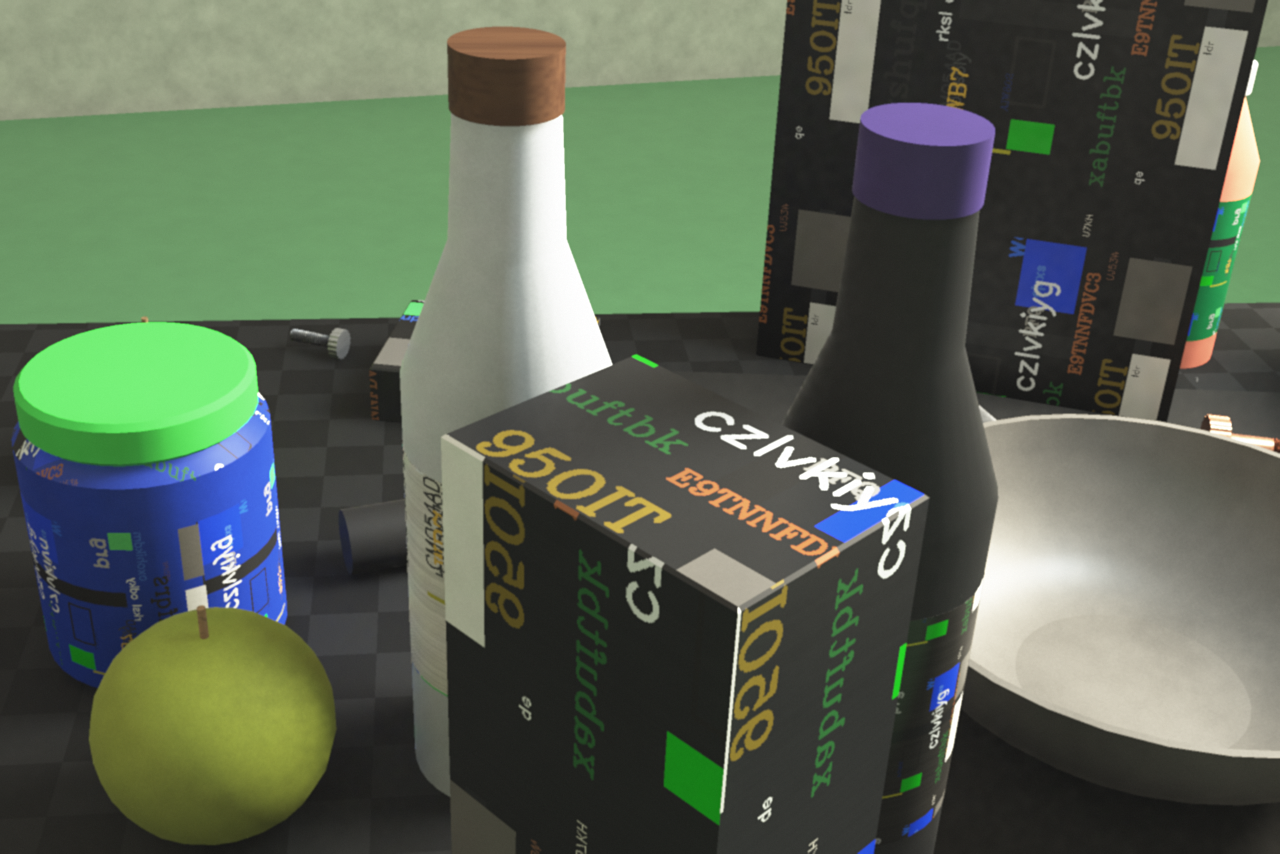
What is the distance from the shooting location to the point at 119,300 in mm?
2744

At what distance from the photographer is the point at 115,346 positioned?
0.507 m

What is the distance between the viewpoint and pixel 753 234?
3.136 m

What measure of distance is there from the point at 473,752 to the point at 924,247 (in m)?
0.161

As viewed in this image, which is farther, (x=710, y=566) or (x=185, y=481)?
(x=185, y=481)

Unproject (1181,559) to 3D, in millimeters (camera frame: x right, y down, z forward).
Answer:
(206, 50, 584)

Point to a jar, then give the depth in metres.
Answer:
(145,485), 0.470 metres

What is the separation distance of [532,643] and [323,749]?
0.453ft

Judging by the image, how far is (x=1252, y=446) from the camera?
579 mm

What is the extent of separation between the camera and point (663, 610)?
0.990ft

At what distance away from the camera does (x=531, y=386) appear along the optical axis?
408 millimetres

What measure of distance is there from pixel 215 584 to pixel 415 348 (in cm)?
13.1

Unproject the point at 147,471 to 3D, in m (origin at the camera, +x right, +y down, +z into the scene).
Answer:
(-0.151, 0.014, 0.472)

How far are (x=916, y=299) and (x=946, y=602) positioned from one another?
0.258 ft

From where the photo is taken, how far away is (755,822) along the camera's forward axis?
1.060 feet

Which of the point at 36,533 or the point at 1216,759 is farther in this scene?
the point at 36,533

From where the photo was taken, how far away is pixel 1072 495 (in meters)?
0.596

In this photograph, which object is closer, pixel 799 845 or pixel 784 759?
pixel 784 759
